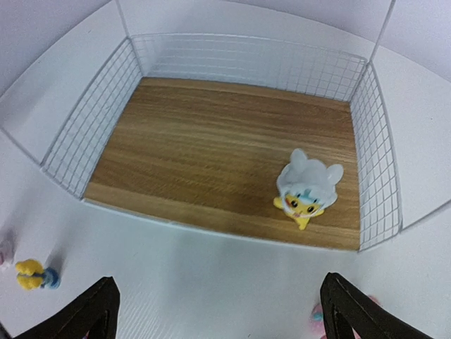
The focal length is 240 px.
After a quarter turn to the left, which edge would the pink-and-white round-headed figurine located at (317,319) be closer to, the bottom or top?
top

The pink-and-white round-headed figurine would fall on which page of a book spread, left or right, if the image is printed as-is?
right

